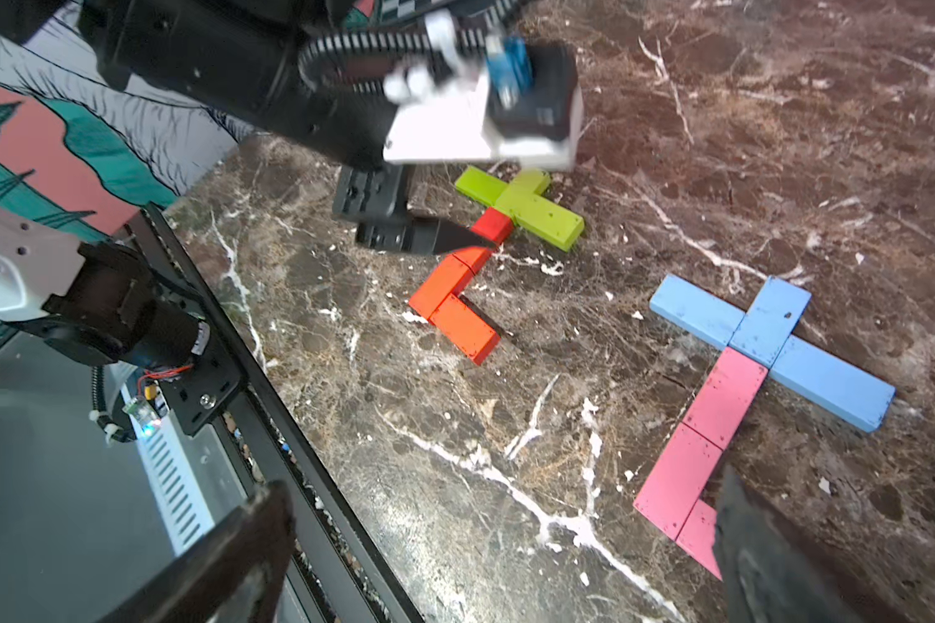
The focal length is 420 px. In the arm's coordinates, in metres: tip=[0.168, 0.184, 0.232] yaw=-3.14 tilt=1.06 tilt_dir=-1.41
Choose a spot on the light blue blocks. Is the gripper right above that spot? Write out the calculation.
Light blue blocks: pixel (769, 323)
Going straight down, the gripper lands at: (597, 537)
Error right in the picture ~ 0.135 m
Error up in the picture ~ 0.119 m
Picture right, in the arm's axes = (cos(yaw), sin(yaw)) = (cos(-3.14), sin(-3.14)) = (-1.000, -0.002)
Picture up, in the arm's axes = (-sin(yaw), cos(yaw)) = (0.002, -1.000)
Move = error right * picture right + error up * picture up = 0.135 * (-1.000, -0.002) + 0.119 * (0.002, -1.000) = (-0.135, -0.119) m
Goal = tip + move = (0.168, 0.184) + (-0.135, -0.119) = (0.033, 0.065) m
Length of the move = sqrt((-0.135)**2 + (-0.119)**2) = 0.180 m
Lined up (within 0.02 m)? 0.180 >= 0.02, so no
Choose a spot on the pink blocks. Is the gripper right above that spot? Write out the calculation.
Pink blocks: pixel (724, 402)
Going straight down, the gripper lands at: (597, 537)
Error right in the picture ~ 0.094 m
Error up in the picture ~ 0.072 m
Picture right, in the arm's axes = (cos(yaw), sin(yaw)) = (cos(-3.14), sin(-3.14)) = (-1.000, -0.002)
Picture up, in the arm's axes = (-sin(yaw), cos(yaw)) = (0.002, -1.000)
Move = error right * picture right + error up * picture up = 0.094 * (-1.000, -0.002) + 0.072 * (0.002, -1.000) = (-0.094, -0.072) m
Goal = tip + move = (0.168, 0.184) + (-0.094, -0.072) = (0.074, 0.112) m
Length of the move = sqrt((-0.094)**2 + (-0.072)**2) = 0.118 m
Lined up (within 0.02 m)? 0.118 >= 0.02, so no
